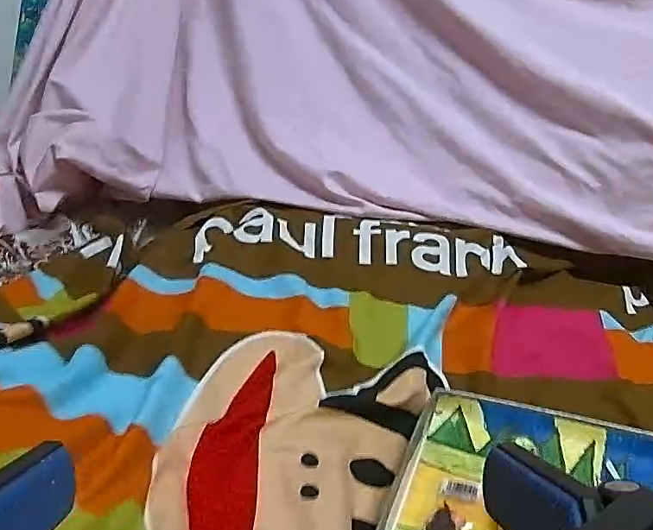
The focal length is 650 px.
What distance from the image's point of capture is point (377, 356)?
1.975 ft

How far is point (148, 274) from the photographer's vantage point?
0.648 metres

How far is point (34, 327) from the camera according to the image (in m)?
0.537

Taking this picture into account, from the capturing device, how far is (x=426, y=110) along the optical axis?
0.811 metres

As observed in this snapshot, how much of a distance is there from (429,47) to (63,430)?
0.664m

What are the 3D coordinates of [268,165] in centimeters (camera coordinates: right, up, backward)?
(-7.6, 13.2, -83.7)

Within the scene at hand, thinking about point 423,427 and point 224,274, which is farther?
point 224,274

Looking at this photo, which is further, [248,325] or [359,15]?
[359,15]

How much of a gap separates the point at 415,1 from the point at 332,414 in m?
0.584

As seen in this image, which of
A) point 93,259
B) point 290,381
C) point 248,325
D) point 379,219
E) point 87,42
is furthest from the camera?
point 87,42

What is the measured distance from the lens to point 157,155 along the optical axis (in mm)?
872

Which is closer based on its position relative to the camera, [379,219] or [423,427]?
[423,427]

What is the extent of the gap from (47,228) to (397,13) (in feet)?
1.836

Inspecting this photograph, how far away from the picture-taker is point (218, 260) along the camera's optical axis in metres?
0.677

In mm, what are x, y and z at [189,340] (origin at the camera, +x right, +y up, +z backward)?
(-122, -67, -559)

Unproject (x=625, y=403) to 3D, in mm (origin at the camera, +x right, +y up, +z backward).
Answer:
(310, -138, -597)

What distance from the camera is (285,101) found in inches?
33.65

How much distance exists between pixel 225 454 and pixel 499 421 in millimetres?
262

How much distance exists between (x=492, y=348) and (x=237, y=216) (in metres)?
0.324

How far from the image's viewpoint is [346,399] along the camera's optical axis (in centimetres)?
53.3

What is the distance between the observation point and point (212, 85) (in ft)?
2.937

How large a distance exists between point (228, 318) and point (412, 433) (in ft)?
0.666

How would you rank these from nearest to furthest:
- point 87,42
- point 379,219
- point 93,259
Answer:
point 93,259 < point 379,219 < point 87,42
